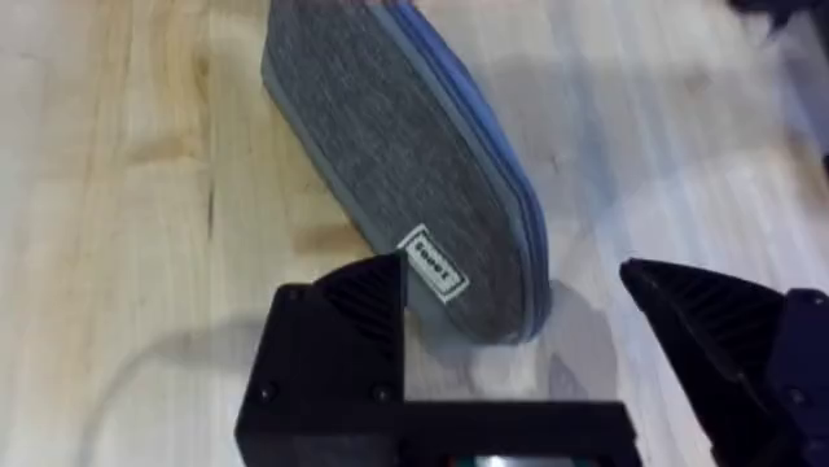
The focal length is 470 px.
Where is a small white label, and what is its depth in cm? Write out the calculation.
Location: (435, 267)
Endpoints: (408, 233), (458, 295)
Size in pixels = sqrt((458 - 408)^2 + (295 - 233)^2) = 80 px
Physical size: about 3.9 cm
Distance = focal length * physical size / size in pixels = 470 * 3.9 / 80 = 22.9 cm
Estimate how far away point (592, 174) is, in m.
0.305
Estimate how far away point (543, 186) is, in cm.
29.8
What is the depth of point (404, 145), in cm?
21.0
